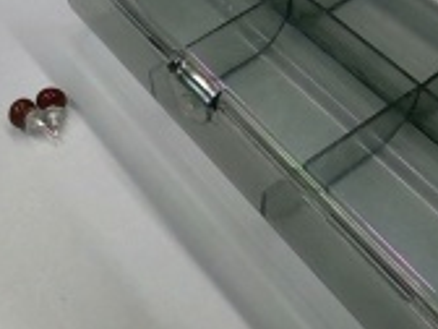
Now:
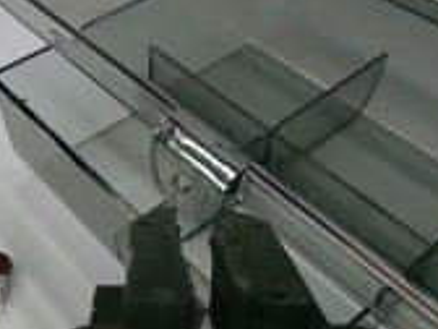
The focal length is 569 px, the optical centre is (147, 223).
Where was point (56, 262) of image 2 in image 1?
[102, 99]
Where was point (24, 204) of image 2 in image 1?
[78, 52]
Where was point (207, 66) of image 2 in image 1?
out of view
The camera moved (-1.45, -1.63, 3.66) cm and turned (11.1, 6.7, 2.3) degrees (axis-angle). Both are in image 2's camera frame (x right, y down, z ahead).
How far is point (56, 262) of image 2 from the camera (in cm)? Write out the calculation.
In image 1: (102, 99)
Lens distortion: small
With the camera's turn undone = (102, 99) rotated by (-11.1, -6.7, -2.3) degrees = (33, 213)
Shift in y = 213 - 262 = -49 px
Pixels from centre = 213 - 223 = -10 px
Depth = (focal length * move down - pixels from centre * move ahead) / shift = (569 * (-1.63) - (-10) * 3.66) / (-49) = (-927.47 - (-36.6)) / (-49) = -890.87 / (-49) = 18.2 cm
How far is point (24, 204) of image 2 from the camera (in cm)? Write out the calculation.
In image 1: (78, 52)
Lens distortion: small
With the camera's turn undone = (78, 52) rotated by (-11.1, -6.7, -2.3) degrees = (8, 169)
Shift in y = 169 - 204 = -35 px
Pixels from centre = 169 - 223 = -54 px
Depth = (focal length * move down - pixels from centre * move ahead) / shift = (569 * (-1.63) - (-54) * 3.66) / (-35) = (-927.47 - (-197.64)) / (-35) = -729.83 / (-35) = 20.9 cm
